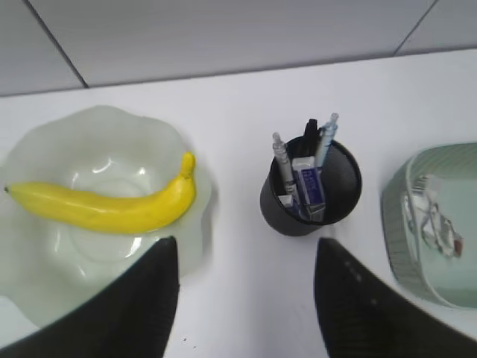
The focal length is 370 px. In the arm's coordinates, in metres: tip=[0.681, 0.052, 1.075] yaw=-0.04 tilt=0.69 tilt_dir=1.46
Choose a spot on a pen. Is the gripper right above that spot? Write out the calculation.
Pen: at (282, 158)
Going straight down, the gripper lands at: (223, 282)
Offset right in the image ≈ 0.047 m
Offset up in the image ≈ 0.106 m
Image right, in the arm's axes = (cos(yaw), sin(yaw)) = (cos(-0.04), sin(-0.04)) = (0.999, -0.040)
Image up, in the arm's axes = (-sin(yaw), cos(yaw)) = (0.040, 0.999)
Move = offset right × image right + offset up × image up = 0.047 × (0.999, -0.040) + 0.106 × (0.040, 0.999) = (0.051, 0.104) m
New position = tip + move = (0.681, 0.052) + (0.051, 0.104) = (0.732, 0.156) m
Distance to move = √(0.051² + 0.104²) = 0.116 m
Lined up (within 0.02 m)? 0.116 ≥ 0.02, so no
